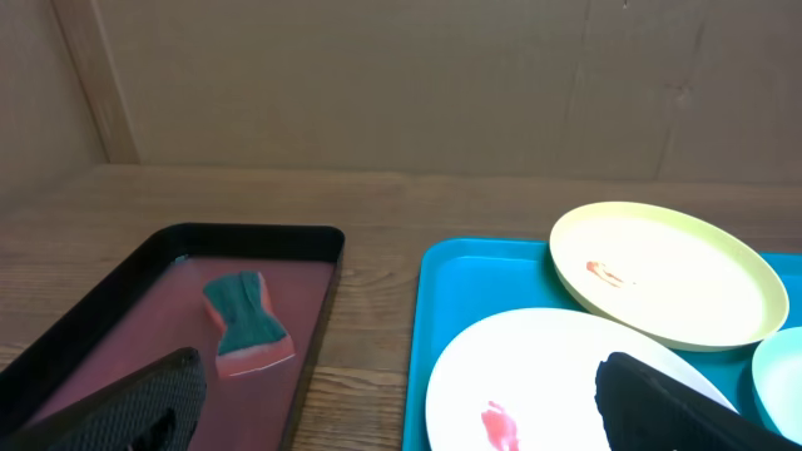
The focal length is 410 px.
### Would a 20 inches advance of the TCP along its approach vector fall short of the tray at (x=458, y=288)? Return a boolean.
False

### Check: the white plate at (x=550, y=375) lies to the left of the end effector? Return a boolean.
False

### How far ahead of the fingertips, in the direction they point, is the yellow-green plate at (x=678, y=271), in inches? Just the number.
10

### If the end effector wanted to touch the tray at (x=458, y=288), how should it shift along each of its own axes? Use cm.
5 to the right / 14 down / 24 forward

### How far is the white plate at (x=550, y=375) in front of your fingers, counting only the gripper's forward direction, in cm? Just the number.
14

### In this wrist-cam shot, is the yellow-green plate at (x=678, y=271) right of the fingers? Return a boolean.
True

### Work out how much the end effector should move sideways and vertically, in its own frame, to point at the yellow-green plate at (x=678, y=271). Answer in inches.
10 to the right / 5 down

